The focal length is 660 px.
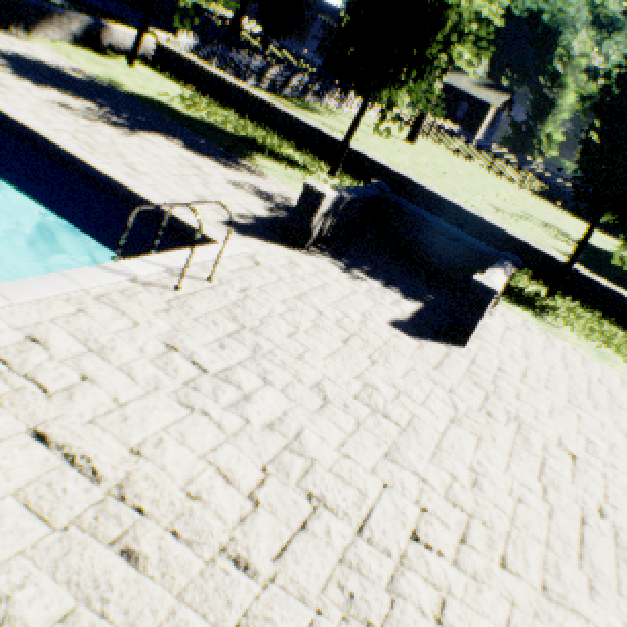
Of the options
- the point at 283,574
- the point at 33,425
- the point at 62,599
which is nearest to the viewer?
the point at 62,599

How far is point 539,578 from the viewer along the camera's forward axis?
222 inches

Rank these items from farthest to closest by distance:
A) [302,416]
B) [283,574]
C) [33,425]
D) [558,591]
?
[302,416] > [558,591] > [33,425] > [283,574]

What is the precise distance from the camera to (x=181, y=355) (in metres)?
6.45

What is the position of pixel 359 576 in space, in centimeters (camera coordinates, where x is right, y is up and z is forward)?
(35, -190, 478)

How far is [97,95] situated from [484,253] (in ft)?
29.2

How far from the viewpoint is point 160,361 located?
20.4 feet

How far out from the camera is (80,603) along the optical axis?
3746 millimetres

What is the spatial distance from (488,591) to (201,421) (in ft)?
8.92

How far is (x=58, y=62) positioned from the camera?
15.6 metres

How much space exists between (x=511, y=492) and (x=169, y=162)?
8.52 m

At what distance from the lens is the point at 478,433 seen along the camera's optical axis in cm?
766

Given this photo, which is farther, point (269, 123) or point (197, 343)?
point (269, 123)

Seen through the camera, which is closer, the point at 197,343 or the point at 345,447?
the point at 345,447

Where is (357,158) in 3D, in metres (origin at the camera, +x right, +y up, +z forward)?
(1.35, 4.55, 19.06)

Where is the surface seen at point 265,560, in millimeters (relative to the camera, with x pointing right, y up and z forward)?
(-309, -1675, 4554)

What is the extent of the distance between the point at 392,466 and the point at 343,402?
97 cm

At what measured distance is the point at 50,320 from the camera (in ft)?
19.9

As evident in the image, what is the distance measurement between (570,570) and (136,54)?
1811cm

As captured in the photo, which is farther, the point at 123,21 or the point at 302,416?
the point at 123,21

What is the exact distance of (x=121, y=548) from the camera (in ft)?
13.7

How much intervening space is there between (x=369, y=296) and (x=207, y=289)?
10.5 ft

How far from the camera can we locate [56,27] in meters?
17.6
